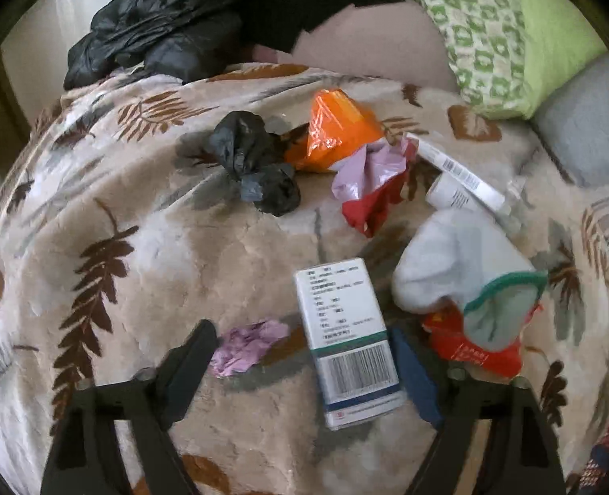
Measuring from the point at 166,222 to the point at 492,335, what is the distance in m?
0.200

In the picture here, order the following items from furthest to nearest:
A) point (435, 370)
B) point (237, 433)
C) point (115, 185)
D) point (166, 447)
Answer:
point (115, 185) → point (237, 433) → point (435, 370) → point (166, 447)

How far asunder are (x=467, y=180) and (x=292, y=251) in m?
0.145

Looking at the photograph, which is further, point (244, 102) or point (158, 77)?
point (158, 77)

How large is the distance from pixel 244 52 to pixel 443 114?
0.335 m

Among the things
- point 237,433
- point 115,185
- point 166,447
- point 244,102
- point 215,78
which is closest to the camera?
point 166,447

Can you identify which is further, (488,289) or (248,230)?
(248,230)

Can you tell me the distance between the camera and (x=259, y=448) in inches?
3.75

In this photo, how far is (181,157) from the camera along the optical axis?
0.187 m

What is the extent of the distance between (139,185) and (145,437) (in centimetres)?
18.7

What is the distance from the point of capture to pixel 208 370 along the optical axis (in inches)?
4.58

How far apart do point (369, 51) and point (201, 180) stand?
389 millimetres

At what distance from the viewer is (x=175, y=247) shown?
14.3 cm

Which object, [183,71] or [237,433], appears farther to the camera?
[183,71]

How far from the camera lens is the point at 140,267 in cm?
13.6

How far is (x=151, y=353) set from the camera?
4.53 inches

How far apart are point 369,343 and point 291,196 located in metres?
0.097

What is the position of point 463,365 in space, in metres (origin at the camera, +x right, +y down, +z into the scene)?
(0.102, 0.074, 0.119)

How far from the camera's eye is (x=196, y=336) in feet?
0.288

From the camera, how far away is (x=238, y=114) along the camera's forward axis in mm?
148

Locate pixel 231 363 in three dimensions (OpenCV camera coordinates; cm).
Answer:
(-3.8, 6.0, 11.5)

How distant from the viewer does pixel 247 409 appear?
0.107 meters

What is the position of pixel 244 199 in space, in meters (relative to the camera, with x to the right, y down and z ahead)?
(-0.036, -0.029, 0.145)
